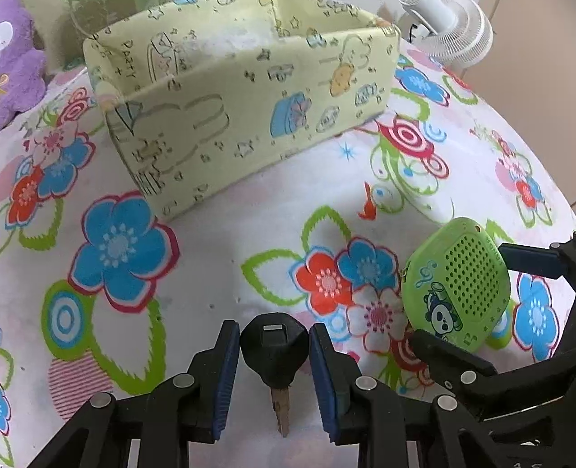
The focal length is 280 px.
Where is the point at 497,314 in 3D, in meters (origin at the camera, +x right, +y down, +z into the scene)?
(0.137, 0.047, 0.136)

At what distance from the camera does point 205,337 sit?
0.477 feet

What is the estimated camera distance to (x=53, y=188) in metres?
0.18

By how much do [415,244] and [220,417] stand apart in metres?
0.17

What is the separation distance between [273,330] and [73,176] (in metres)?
0.22

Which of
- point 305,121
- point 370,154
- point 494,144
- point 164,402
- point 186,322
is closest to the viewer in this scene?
point 164,402

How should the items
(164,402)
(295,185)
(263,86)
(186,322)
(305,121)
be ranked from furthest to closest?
(295,185) → (305,121) → (186,322) → (263,86) → (164,402)

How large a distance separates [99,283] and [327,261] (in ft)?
0.50

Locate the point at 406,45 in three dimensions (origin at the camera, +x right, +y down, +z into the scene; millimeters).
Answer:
(200, -317, 352)

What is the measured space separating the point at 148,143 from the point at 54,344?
152mm

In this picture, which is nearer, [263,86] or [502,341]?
[263,86]

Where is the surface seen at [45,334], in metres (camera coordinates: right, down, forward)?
(-0.171, 0.067, 0.130)

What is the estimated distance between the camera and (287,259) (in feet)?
0.56

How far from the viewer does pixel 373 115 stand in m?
0.22

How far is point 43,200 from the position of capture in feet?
0.58

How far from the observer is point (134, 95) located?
0.299 feet

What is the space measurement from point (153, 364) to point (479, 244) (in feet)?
0.72

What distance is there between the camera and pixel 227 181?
17.6cm

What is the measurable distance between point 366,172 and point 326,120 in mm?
52

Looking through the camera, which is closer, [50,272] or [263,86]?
[263,86]

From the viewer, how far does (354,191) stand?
19.8cm

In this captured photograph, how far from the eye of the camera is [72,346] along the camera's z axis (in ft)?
0.43

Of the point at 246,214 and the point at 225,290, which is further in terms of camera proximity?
the point at 246,214
